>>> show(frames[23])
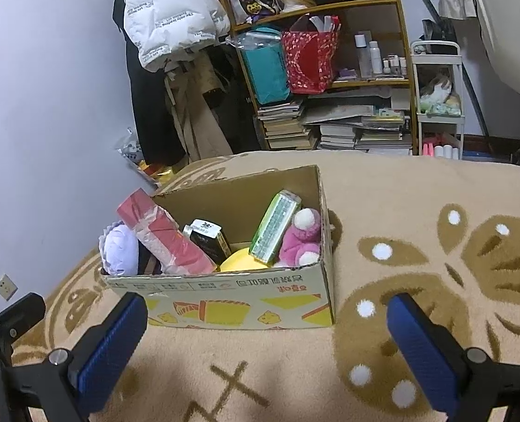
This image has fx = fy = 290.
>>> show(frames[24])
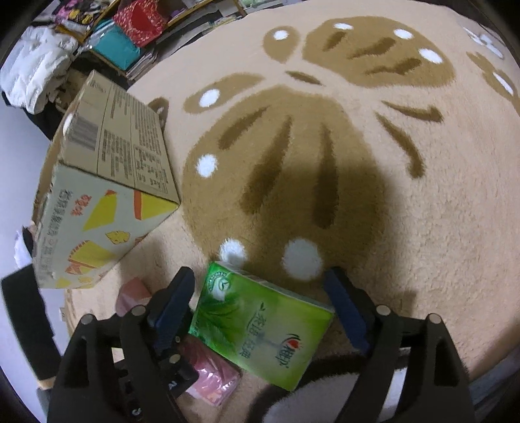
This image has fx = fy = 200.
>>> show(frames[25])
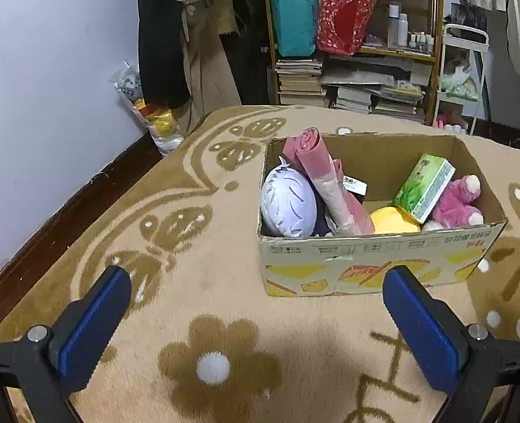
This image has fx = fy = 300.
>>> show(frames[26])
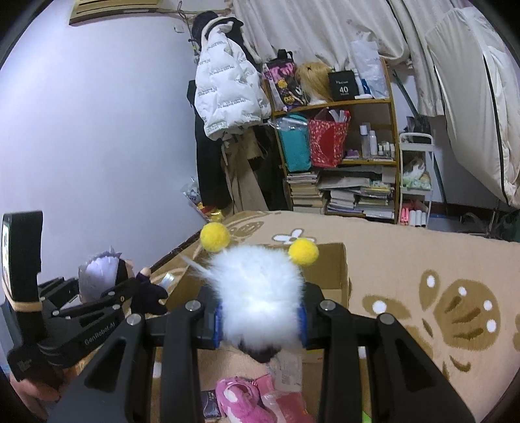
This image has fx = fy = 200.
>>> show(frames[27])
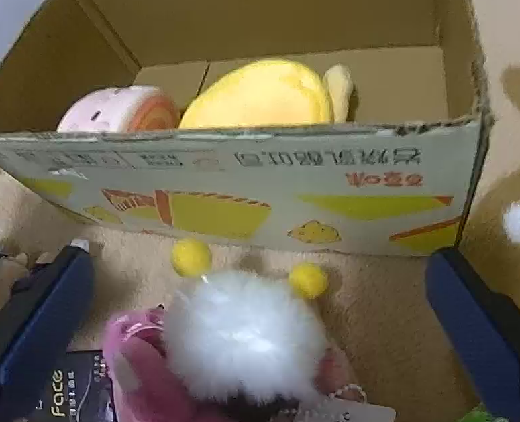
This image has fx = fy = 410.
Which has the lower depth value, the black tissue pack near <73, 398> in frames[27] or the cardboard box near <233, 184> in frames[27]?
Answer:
the cardboard box
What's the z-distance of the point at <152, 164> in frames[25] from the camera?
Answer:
1.421 m
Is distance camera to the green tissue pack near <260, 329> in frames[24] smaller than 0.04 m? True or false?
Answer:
false
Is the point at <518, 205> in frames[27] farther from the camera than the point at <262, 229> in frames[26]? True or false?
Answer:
false
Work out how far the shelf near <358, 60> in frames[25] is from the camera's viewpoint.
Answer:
1.053 m
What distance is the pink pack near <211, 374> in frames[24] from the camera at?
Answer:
0.103 m
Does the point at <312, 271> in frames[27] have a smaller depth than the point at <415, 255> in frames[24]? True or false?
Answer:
false
